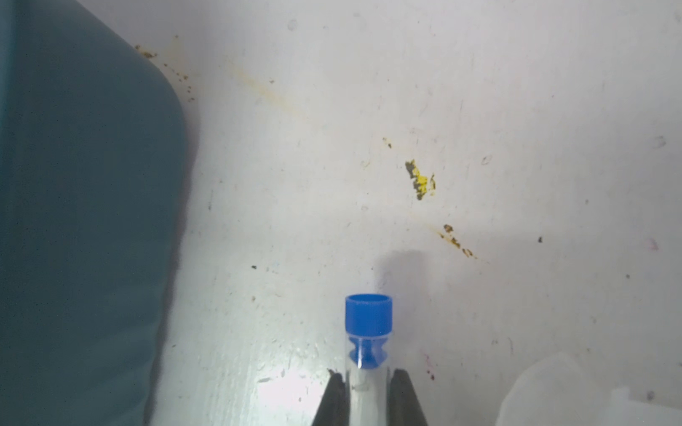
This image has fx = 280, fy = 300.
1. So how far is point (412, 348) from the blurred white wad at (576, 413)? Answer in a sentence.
I'd say 5.5cm.
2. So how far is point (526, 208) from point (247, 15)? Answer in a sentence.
I'd say 14.0cm.
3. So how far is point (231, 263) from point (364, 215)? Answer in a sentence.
I'd say 6.0cm.
